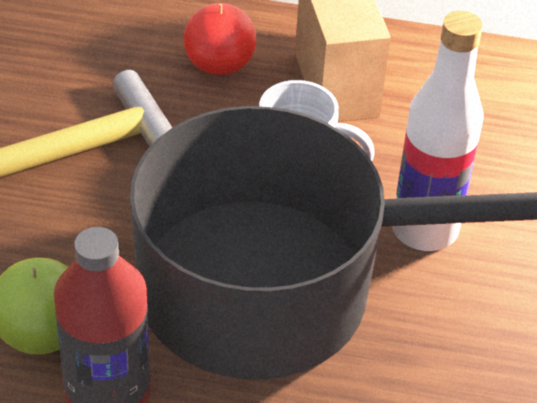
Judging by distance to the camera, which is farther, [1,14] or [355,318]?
[1,14]

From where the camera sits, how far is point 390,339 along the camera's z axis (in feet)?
3.676

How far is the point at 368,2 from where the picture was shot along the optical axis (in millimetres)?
1263

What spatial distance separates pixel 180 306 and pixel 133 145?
0.261m

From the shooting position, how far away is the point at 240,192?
120.5 centimetres

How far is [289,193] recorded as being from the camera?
1.200 meters

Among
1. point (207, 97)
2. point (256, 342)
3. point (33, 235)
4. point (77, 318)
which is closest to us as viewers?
point (77, 318)

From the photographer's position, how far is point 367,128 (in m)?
1.292

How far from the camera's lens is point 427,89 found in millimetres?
1085

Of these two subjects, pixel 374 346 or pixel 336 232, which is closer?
pixel 374 346

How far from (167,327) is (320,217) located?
7.58 inches

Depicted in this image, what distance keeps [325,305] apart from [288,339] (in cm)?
4.1

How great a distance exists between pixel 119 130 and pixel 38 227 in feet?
0.410

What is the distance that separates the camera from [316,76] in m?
1.277

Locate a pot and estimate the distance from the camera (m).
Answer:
(270, 232), 1.190 m

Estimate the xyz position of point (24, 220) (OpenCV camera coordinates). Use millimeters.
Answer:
(-214, 17, 1194)

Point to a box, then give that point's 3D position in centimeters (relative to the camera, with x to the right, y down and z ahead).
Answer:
(344, 53), at (6.9, -13.4, 123.3)

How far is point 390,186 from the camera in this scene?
1240mm

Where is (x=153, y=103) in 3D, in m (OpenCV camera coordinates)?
(-0.107, -0.091, 1.267)
